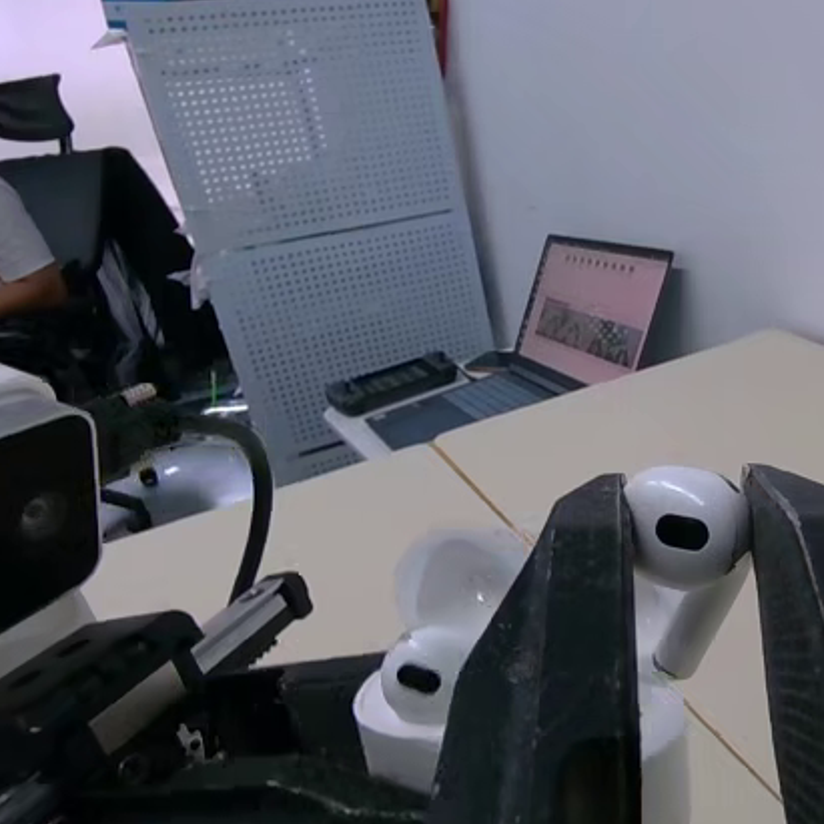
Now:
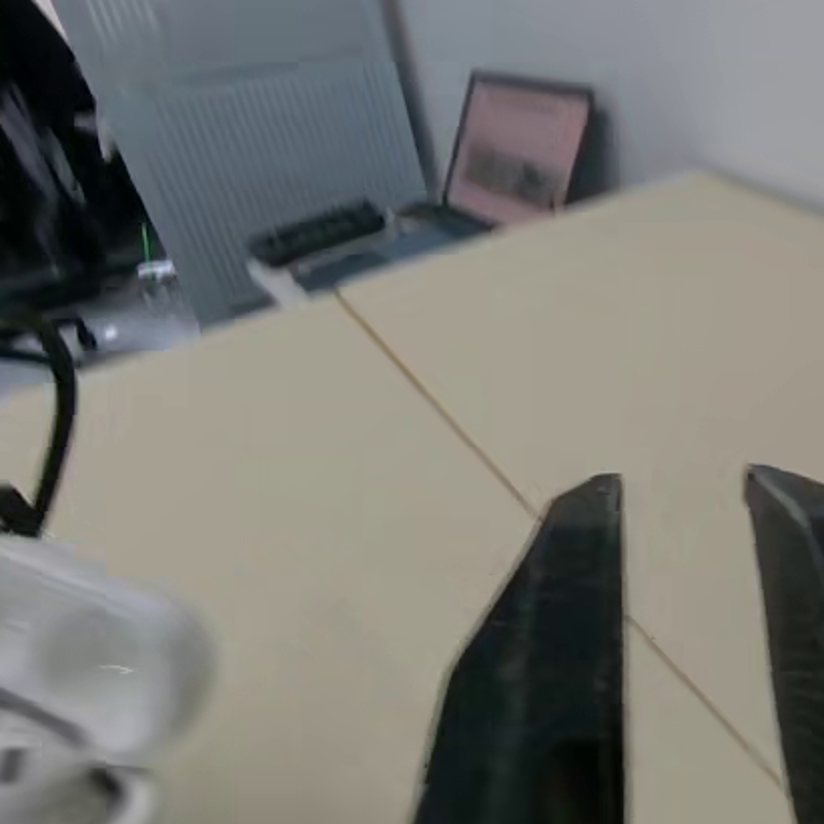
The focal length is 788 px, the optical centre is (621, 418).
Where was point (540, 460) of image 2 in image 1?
hidden
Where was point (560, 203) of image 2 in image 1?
[635, 360]
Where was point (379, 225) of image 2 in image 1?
[451, 377]
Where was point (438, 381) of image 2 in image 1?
hidden
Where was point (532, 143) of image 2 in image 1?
[608, 302]
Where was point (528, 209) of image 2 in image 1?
[602, 365]
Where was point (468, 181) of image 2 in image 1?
[540, 336]
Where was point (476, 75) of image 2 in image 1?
[552, 237]
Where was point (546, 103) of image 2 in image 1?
[624, 264]
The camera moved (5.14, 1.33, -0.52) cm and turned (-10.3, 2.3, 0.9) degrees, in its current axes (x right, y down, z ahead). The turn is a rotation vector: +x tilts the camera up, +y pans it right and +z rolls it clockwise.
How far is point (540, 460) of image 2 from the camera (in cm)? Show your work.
Match in image 1: hidden, so can't triangulate
Depth by eye ~ 44.6 cm
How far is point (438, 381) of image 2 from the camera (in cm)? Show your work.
Match in image 1: hidden, so can't triangulate
Depth by eye ~ 52.8 cm
